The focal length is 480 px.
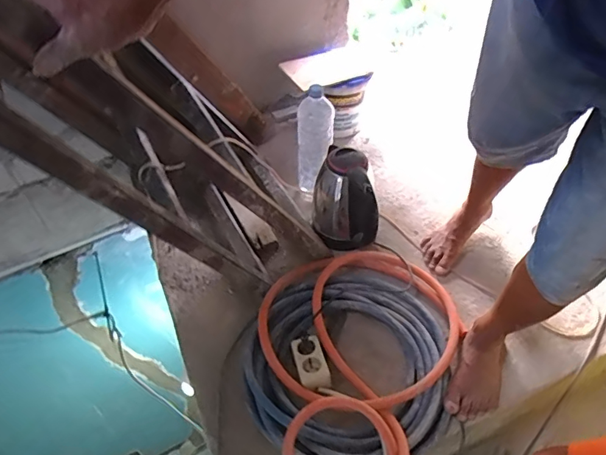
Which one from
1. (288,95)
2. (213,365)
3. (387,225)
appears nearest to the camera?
(213,365)

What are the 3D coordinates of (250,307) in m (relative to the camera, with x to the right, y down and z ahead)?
(-0.114, 0.175, 1.047)

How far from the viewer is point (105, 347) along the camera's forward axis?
1844 millimetres

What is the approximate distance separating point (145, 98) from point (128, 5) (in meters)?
0.170

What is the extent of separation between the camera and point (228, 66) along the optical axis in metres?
1.229

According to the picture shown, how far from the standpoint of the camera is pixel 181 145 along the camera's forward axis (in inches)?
27.34

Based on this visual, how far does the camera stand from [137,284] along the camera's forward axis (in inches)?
67.17

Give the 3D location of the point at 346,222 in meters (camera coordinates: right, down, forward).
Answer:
(0.100, -0.012, 1.084)

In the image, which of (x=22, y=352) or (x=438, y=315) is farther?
(x=22, y=352)

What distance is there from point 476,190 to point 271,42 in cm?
66.2

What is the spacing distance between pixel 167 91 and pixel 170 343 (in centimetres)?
127.0

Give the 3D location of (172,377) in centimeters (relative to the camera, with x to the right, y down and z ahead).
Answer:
(-58.8, 67.8, 216.8)

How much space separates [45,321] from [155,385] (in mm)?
700

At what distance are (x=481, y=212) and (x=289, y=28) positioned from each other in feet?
2.301

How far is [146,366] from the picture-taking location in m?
2.047

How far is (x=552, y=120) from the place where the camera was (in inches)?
25.55

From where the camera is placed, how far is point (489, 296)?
3.367 feet

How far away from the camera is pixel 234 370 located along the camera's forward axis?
932 millimetres

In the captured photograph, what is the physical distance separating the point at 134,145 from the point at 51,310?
2.876 feet

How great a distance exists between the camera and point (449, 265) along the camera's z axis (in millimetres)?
1079

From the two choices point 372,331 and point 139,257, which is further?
point 139,257

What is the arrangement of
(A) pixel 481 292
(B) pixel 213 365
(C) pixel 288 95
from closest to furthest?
(B) pixel 213 365 < (A) pixel 481 292 < (C) pixel 288 95

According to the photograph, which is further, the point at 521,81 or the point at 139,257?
the point at 139,257
